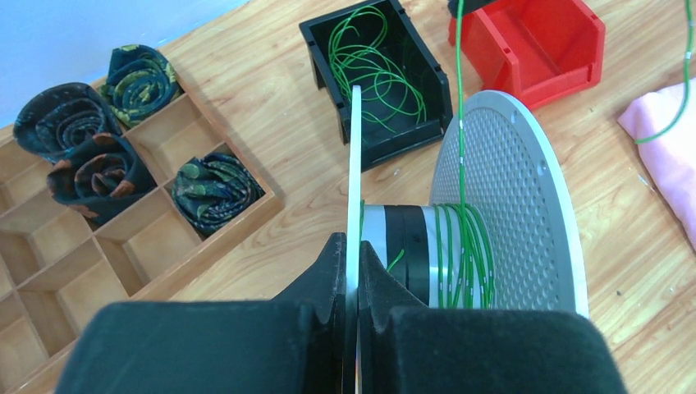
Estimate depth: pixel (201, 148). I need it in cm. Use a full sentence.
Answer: In camera coordinates, pixel (201, 148) has a depth of 44.3 centimetres.
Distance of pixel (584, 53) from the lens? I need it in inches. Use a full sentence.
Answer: The distance between the lens and pixel (584, 53) is 16.4 inches.
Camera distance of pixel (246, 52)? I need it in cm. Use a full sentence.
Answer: Pixel (246, 52) has a depth from the camera of 49.4 centimetres.
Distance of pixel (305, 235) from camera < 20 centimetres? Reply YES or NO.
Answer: NO
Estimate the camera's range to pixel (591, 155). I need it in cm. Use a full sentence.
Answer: In camera coordinates, pixel (591, 155) has a depth of 42.4 centimetres.
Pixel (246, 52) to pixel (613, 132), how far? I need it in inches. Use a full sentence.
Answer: The 3D distance between pixel (246, 52) and pixel (613, 132) comes to 19.3 inches.
